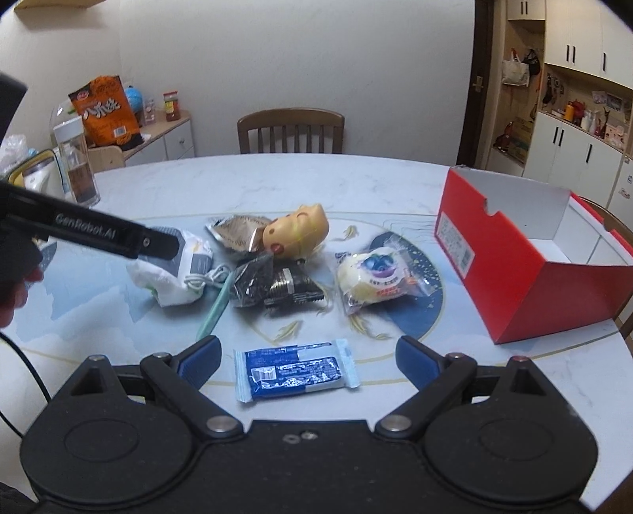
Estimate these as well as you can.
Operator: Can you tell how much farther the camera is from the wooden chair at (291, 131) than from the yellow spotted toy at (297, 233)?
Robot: 886 mm
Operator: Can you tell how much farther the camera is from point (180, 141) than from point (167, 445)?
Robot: 1031 mm
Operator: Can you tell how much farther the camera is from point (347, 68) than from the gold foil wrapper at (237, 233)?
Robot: 713 mm
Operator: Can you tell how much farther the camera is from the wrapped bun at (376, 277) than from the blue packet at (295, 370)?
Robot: 48 mm
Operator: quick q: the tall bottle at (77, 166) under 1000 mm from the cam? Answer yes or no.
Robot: yes
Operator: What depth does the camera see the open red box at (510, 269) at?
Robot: 231 mm
